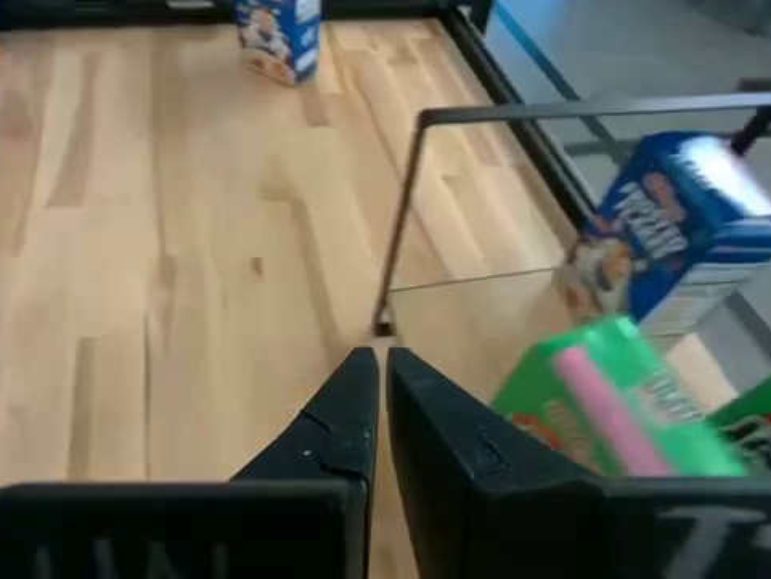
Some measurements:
Query: What is the longest measurement of the blue cereal box @ column 686, row 230? Round it.
Result: 12 cm
Query: Do you know how wide the blue cereal box @ column 686, row 230 is? Round it.
Result: 8 cm
Query: For this image, determine the depth of the blue cereal box @ column 686, row 230. Round it.
Result: 25 cm
